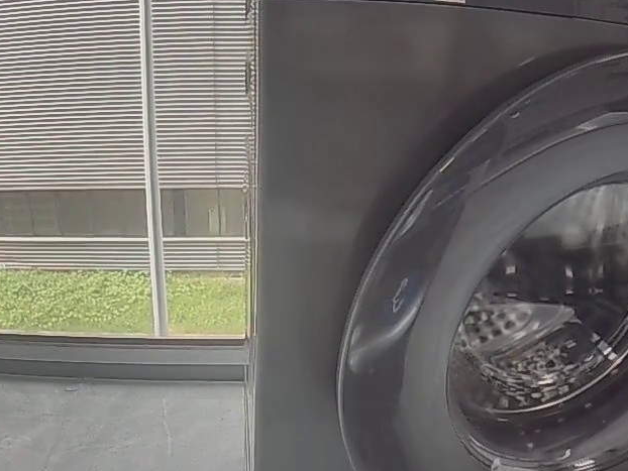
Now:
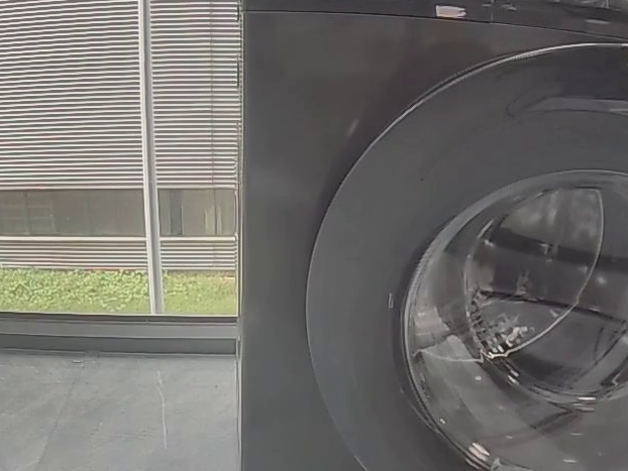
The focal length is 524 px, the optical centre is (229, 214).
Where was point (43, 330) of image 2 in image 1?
[36, 353]
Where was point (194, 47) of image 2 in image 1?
[197, 45]
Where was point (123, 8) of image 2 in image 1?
[124, 5]
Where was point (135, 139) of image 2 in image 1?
[137, 139]
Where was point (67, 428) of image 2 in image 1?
[59, 466]
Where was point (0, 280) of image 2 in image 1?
out of view
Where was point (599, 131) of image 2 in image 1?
out of view
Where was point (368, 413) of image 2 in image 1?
out of view
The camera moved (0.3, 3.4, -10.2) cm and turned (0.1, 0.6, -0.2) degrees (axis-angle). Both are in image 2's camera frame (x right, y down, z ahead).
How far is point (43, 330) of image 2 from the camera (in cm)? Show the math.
In image 1: (36, 353)
Lens distortion: too large to triangulate
Depth ~ 120.1 cm
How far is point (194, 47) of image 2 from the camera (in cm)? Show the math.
In image 1: (197, 45)
Lens distortion: small
Without the rotation = (197, 45) rotated by (-0.1, -0.6, 0.2) degrees = (192, 46)
Disparity in x = 192 - 194 = -2 px, too small to triangulate
Depth ~ 105.8 cm
